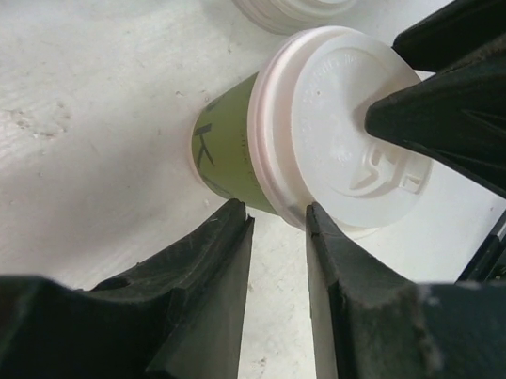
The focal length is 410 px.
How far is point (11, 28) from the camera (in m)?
0.19
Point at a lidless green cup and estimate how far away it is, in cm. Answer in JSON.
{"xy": [220, 150], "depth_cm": 18.9}
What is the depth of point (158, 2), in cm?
23.5
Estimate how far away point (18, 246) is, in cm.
19.3
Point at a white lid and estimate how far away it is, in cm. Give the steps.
Location: (323, 163)
Edges: (321, 29), (351, 230)
Span in the image = √((351 − 321)² + (230 − 29)²) = 203 px
Actual span ≈ 7.8 cm
Depth = focal length × actual span ÷ span in the image = 410 × 7.8 ÷ 203 = 15.8 cm
